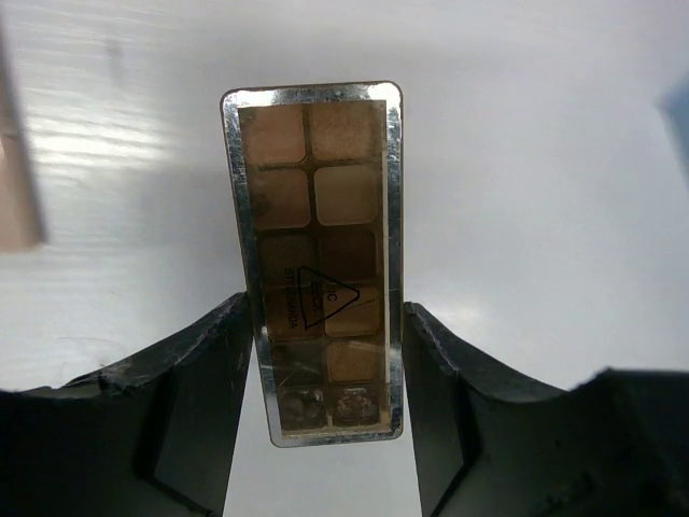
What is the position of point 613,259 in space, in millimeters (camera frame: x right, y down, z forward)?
(162, -2, 253)

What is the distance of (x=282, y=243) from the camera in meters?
0.130

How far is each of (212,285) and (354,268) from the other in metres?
0.077

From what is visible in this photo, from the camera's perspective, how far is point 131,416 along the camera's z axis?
65 millimetres

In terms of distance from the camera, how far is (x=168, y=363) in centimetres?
8.7

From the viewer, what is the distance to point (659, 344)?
290mm

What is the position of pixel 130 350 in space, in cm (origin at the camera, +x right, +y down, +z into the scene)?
(-9.1, 3.8, 17.9)

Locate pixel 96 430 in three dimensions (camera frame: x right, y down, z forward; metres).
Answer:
(-0.033, 0.022, 0.056)

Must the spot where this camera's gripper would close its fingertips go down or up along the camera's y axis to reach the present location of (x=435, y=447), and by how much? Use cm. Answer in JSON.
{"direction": "down", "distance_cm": 2.4}

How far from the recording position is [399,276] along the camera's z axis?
13.6cm

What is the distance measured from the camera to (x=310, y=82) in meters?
0.171

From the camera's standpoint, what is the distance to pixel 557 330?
0.255m

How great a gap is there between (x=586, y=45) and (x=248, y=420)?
0.248 metres

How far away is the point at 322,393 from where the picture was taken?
5.85 inches

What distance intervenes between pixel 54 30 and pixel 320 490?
0.788ft

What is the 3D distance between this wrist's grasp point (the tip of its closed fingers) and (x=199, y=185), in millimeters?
73

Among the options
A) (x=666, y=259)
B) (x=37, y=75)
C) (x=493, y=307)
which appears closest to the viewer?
(x=37, y=75)

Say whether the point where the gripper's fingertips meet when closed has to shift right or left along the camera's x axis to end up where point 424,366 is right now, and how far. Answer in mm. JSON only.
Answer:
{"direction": "right", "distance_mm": 26}

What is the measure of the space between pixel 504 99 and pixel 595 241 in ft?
0.347

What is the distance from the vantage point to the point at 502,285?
0.232 meters

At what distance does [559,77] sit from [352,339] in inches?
6.61

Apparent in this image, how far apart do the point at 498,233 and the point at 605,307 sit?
0.336 feet

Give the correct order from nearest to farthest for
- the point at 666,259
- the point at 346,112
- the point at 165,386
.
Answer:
the point at 165,386 < the point at 346,112 < the point at 666,259

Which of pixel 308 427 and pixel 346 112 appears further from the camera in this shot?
pixel 308 427

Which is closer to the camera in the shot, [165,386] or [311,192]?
[165,386]

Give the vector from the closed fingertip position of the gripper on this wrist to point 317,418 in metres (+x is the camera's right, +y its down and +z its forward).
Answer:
(-0.004, 0.040, 0.003)
